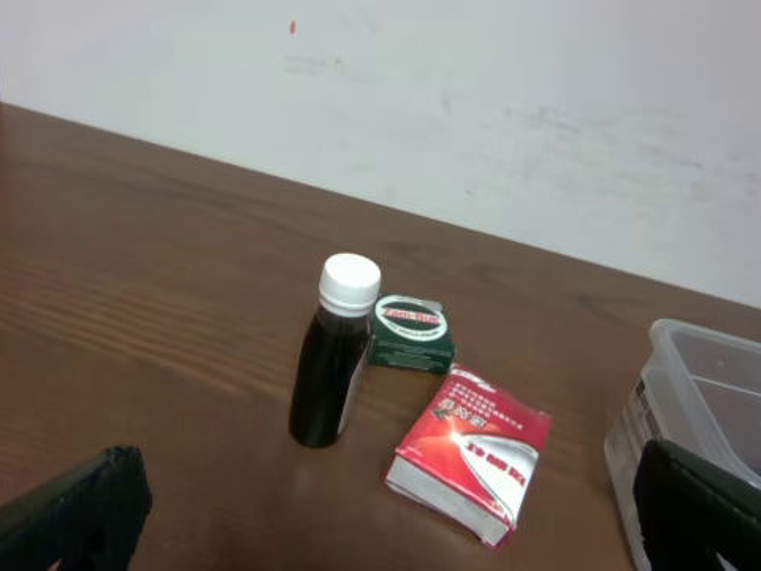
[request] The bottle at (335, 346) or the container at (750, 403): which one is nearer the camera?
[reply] bottle
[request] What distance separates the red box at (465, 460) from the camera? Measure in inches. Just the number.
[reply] 10.7
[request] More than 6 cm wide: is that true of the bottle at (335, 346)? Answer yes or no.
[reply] no
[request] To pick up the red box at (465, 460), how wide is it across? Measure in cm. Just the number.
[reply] 6.5
